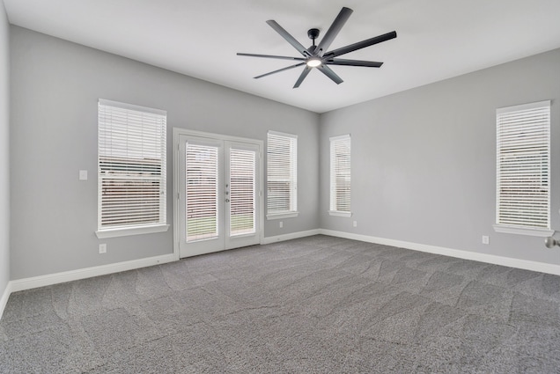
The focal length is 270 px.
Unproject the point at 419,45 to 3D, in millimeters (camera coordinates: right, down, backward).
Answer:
(1803, -1831, -3426)

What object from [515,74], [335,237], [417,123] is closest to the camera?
[515,74]

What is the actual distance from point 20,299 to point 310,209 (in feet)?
16.7

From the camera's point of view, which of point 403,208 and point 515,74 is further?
point 403,208

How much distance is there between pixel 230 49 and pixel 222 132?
160 centimetres

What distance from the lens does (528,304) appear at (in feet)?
8.85

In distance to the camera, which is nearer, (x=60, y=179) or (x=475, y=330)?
(x=475, y=330)

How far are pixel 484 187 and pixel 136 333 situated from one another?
195 inches

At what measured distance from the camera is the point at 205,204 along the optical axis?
462cm

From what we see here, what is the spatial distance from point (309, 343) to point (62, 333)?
2.03m

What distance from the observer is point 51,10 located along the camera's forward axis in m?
2.79

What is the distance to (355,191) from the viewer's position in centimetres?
588

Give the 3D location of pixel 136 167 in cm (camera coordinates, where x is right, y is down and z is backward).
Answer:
(-209, -28, -387)

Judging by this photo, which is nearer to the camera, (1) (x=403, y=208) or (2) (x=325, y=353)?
(2) (x=325, y=353)

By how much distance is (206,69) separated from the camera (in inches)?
165

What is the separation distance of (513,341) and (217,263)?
11.4 feet

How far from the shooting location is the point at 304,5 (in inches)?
106

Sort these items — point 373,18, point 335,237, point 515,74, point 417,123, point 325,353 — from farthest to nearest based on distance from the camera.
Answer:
point 335,237 → point 417,123 → point 515,74 → point 373,18 → point 325,353

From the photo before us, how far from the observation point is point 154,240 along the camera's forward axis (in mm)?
4035

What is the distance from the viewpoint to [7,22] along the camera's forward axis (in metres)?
2.90

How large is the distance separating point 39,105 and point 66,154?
62 cm

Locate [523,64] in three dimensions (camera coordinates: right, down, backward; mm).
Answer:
(3494, -1756, -3805)

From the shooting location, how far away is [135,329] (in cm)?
226
